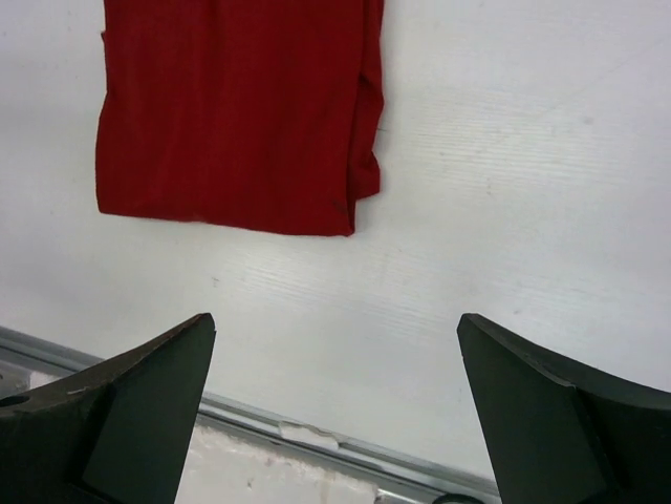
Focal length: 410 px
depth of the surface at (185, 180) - 14.3 inches.
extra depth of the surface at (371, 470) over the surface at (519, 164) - 2.5 inches.
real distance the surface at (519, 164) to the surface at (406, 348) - 6.8 inches.
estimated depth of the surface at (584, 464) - 2.9 inches.
